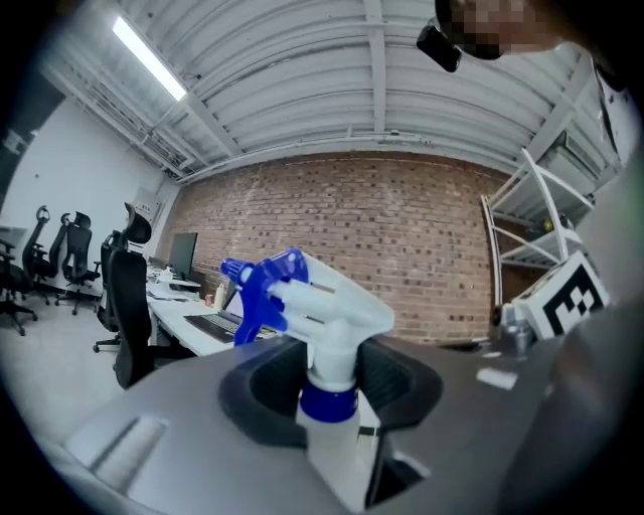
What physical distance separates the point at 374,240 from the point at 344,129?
1371mm

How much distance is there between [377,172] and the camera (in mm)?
1237

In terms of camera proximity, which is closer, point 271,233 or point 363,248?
point 363,248

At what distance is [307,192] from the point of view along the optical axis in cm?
132.1

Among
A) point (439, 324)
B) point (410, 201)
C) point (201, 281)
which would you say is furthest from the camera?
point (201, 281)

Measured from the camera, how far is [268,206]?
1.371 meters

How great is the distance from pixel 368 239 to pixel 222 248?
137.3cm

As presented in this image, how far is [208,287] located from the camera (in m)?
1.285

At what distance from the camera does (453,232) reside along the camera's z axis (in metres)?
0.971

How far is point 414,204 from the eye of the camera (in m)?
1.093

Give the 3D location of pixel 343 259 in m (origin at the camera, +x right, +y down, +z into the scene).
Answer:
(0.147, 0.010, 1.095)

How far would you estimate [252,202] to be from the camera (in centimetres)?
143.5

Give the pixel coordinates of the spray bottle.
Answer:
[324,303]

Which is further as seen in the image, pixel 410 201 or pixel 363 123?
pixel 363 123

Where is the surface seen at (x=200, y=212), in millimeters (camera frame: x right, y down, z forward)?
(-1594, -586, 1618)

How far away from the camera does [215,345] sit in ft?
1.484

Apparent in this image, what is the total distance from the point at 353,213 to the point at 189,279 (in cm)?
169.5

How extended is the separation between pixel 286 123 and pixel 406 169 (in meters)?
1.411
